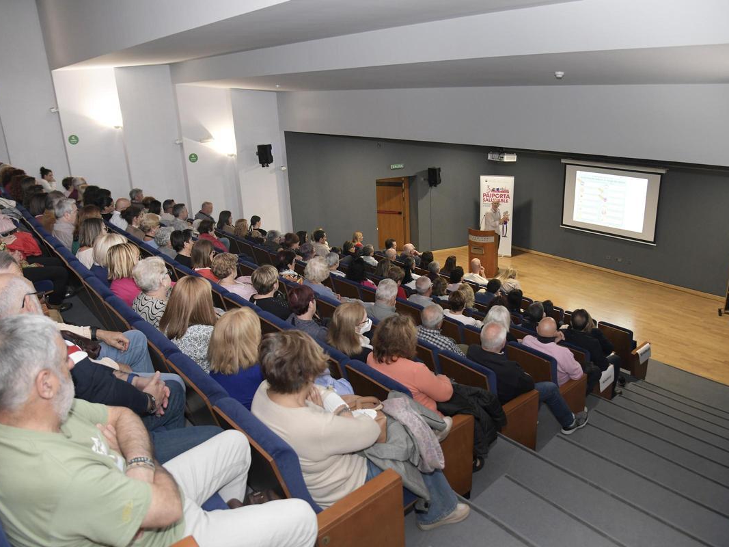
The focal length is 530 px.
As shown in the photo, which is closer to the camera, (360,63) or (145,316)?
(145,316)

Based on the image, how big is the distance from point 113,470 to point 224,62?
24.3ft

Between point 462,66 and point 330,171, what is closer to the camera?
point 462,66

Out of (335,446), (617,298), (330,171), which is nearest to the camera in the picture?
(335,446)

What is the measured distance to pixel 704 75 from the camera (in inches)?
175

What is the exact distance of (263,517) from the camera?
5.88ft

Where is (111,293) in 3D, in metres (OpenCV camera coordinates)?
(-1.71, 0.14, 3.55)

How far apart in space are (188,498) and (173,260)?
147 inches

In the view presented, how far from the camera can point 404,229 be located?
44.9ft

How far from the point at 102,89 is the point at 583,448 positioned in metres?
9.91

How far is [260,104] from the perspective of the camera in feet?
34.5

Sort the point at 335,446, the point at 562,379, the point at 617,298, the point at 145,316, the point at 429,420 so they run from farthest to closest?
the point at 617,298, the point at 562,379, the point at 145,316, the point at 429,420, the point at 335,446

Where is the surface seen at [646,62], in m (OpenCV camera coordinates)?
(2.05, -1.54, 3.88)

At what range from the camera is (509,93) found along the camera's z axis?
6.62 meters

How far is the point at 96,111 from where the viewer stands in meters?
9.81

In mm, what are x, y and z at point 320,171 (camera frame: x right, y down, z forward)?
(-1016, -2352, 12237)

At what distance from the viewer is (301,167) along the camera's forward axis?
1200 centimetres

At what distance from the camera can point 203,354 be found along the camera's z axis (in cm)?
303

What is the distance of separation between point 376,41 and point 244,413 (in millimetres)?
4047

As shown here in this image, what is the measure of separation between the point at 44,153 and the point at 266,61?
5.68 m

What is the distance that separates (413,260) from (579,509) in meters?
5.36

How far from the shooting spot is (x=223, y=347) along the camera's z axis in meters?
2.60

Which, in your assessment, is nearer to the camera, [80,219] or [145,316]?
[145,316]
